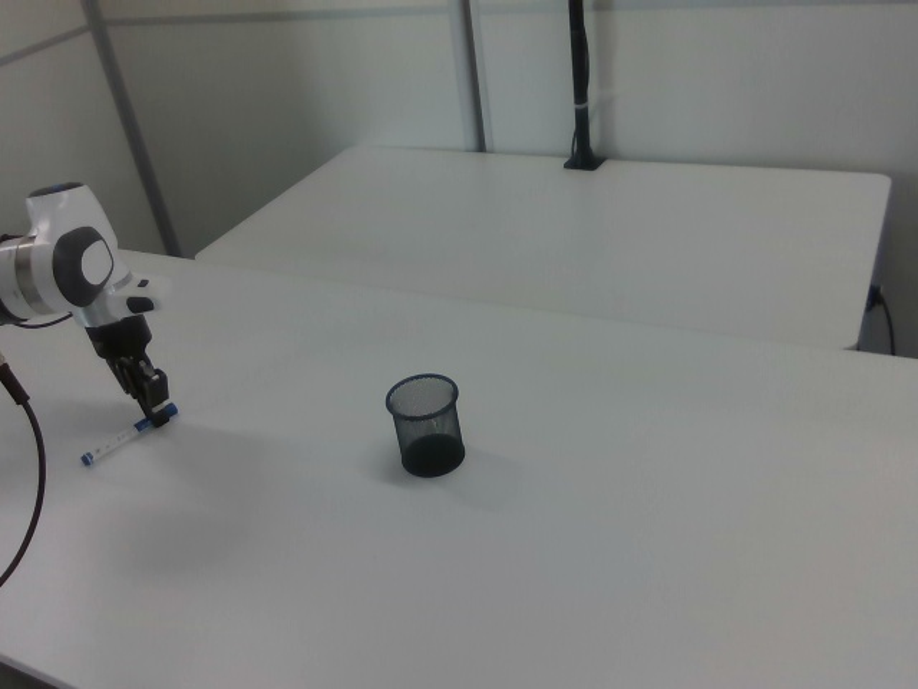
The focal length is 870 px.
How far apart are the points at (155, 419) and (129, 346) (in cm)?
12.9
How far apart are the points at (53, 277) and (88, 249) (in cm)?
5.6
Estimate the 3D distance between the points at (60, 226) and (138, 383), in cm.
26.4
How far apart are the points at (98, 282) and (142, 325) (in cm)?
14.4
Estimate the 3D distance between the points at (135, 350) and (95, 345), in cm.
5.3
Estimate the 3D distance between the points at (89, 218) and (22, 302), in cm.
13.6
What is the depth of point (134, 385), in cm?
120.5
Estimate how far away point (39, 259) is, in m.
1.004
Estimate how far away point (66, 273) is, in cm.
101.0
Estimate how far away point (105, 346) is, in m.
1.161
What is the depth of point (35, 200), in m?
1.060
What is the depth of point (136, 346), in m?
1.175
